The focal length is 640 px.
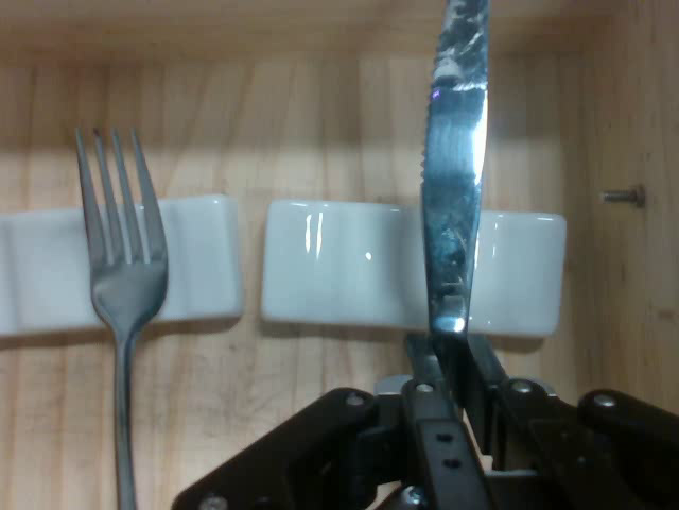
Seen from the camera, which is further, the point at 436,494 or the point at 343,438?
the point at 343,438

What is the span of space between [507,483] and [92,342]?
0.182m

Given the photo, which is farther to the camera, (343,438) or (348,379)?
(348,379)

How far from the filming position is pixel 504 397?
134 mm

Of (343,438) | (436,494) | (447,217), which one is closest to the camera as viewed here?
(436,494)

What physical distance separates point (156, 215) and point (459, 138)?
0.396 feet

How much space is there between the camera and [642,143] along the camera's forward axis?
21.7 cm

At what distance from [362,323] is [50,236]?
11.8cm

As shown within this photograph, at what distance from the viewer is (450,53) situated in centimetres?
17.2

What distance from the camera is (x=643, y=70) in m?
0.216

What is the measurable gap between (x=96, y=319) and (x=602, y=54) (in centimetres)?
21.2

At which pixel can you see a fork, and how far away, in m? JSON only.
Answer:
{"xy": [122, 276], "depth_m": 0.234}

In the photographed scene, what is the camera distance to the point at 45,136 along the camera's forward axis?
25.3cm

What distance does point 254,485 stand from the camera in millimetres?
103

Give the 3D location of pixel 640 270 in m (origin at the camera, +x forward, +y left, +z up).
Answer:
(0.220, -0.102, -0.005)

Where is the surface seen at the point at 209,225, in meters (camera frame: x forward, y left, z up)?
(0.237, 0.048, 0.011)

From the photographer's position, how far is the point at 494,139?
25.5cm

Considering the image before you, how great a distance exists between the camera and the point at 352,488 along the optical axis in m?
0.131
